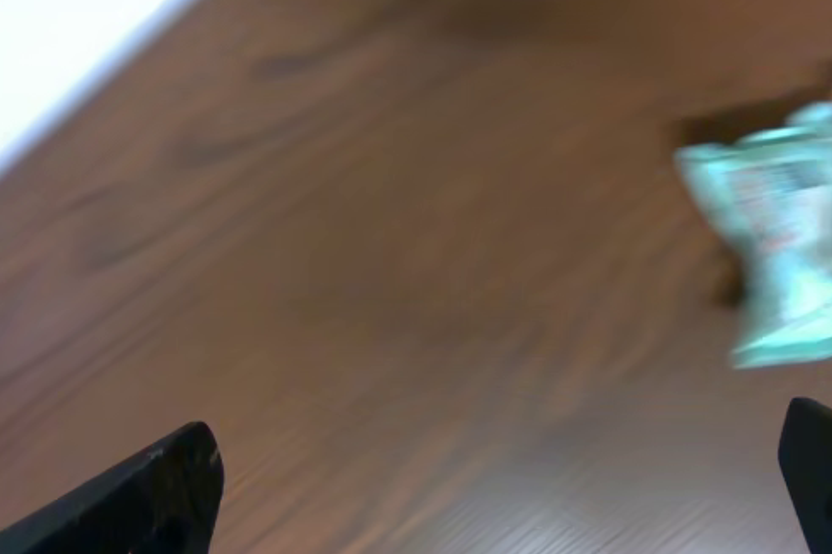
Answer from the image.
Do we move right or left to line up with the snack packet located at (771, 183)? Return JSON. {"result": "right"}
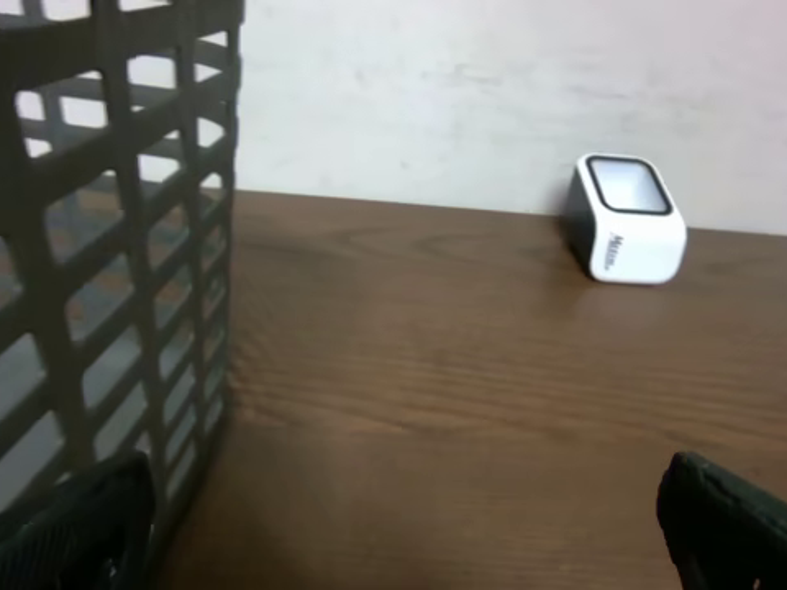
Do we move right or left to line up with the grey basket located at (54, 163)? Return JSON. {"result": "left"}
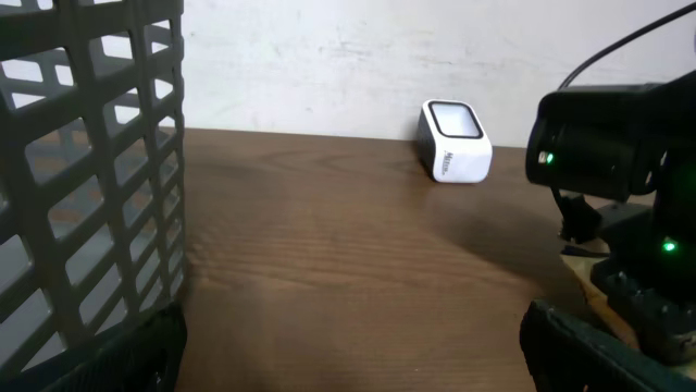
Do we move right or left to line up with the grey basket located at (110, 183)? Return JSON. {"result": "left"}
